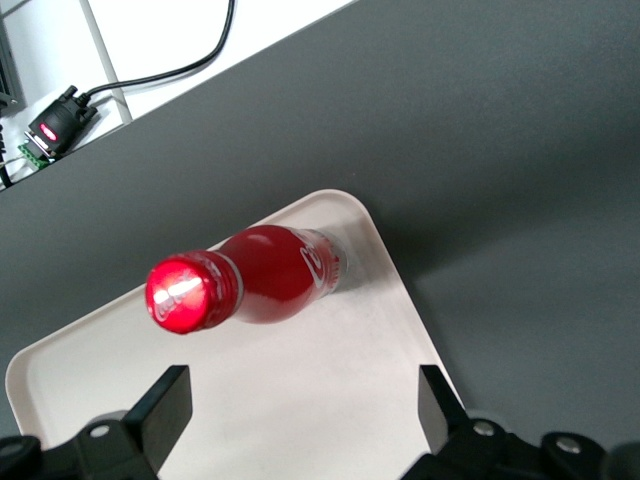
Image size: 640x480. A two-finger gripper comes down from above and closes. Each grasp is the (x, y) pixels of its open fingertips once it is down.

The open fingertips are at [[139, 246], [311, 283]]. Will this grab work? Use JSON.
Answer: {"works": true}

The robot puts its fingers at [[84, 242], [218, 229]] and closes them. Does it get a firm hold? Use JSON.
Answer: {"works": false, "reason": "slips"}

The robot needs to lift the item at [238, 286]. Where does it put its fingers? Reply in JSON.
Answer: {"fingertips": [[228, 218], [255, 339]]}

